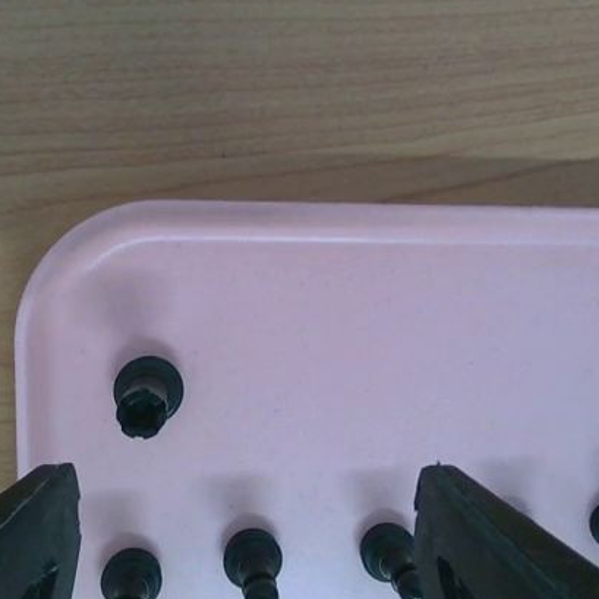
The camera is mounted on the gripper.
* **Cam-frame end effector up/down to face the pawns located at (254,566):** down
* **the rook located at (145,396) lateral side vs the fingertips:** left
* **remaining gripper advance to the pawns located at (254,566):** 30 millimeters
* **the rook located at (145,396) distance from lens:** 124 millimeters
